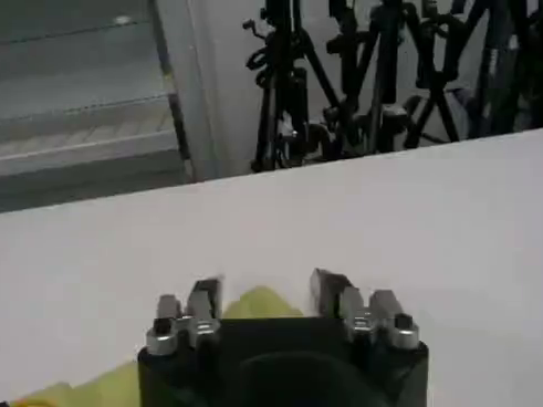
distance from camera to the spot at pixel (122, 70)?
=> 77.2 centimeters.
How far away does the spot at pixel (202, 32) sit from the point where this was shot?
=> 111.7 centimeters.
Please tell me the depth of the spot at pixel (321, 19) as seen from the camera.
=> 109.3 centimeters.
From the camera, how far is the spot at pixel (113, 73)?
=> 77.4 centimeters.
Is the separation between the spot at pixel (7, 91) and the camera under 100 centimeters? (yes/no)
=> Yes.
